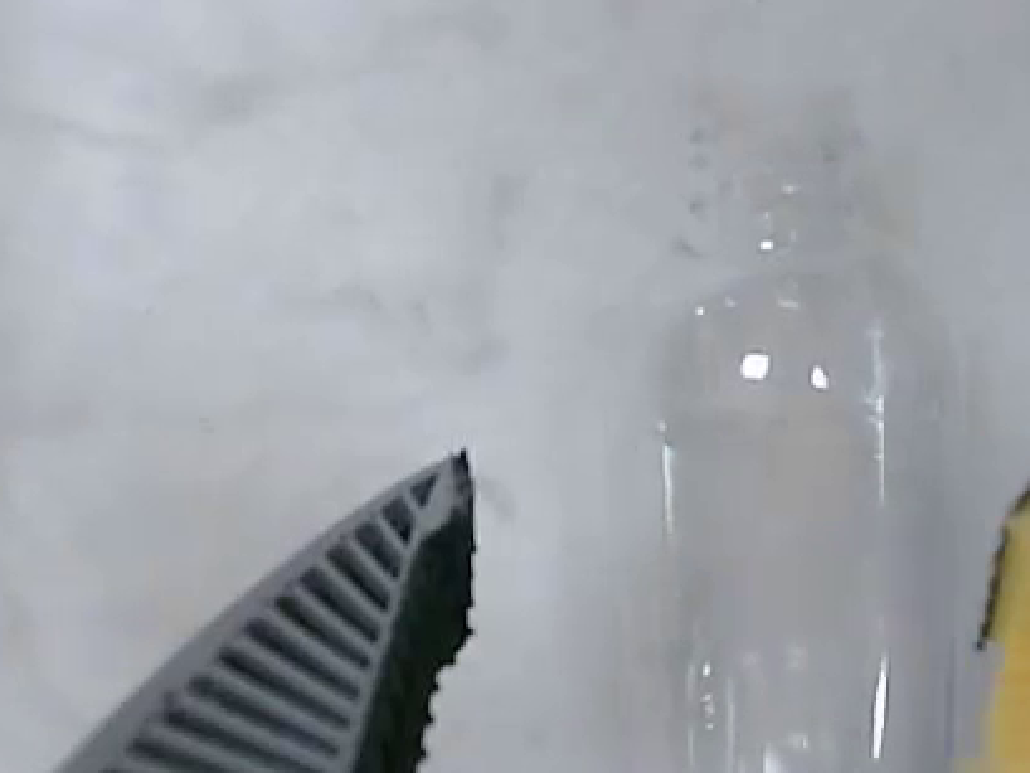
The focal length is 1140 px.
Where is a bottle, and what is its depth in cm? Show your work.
Position in the image: (804, 414)
Opposite edges: (667, 537), (946, 532)
Span in pixels = sqrt((946 - 667)^2 + (537 - 532)^2) = 279 px
Actual span: about 3.9 cm
Distance from the camera = focal length * actual span / span in pixels = 1140 * 3.9 / 279 = 15.9 cm
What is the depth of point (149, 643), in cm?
17.6
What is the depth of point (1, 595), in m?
0.17
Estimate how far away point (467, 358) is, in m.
0.15
